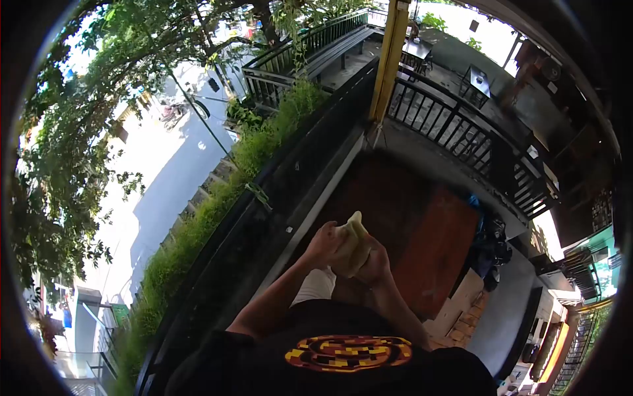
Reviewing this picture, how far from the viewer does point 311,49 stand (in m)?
2.529

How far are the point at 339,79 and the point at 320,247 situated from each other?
3.629m

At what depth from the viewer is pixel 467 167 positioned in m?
1.352

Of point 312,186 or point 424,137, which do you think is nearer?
point 312,186

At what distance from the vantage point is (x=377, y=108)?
4.261 ft

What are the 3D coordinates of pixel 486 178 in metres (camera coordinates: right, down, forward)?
(1.586, -0.224, 1.403)

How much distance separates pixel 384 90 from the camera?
3.808ft

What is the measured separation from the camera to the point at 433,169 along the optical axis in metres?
1.371

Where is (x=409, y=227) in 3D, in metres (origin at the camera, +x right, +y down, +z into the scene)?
(0.723, 0.199, 1.478)

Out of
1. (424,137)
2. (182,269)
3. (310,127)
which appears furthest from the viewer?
(424,137)

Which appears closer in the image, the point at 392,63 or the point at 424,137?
the point at 392,63

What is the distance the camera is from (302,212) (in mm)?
1268

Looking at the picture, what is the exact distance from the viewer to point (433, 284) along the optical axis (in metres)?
1.206

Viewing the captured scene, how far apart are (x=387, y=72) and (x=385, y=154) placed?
73.5cm

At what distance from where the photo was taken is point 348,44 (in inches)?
115.94

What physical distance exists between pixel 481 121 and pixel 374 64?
6.995ft

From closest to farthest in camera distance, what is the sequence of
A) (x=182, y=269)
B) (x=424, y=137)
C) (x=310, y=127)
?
(x=310, y=127) < (x=182, y=269) < (x=424, y=137)

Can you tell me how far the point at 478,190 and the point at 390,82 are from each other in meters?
1.156

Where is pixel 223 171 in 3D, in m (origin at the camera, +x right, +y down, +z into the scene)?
(-1.184, -0.384, 2.344)

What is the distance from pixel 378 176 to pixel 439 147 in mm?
596

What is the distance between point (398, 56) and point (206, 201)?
165.3cm

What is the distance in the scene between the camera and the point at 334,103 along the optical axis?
3.392ft
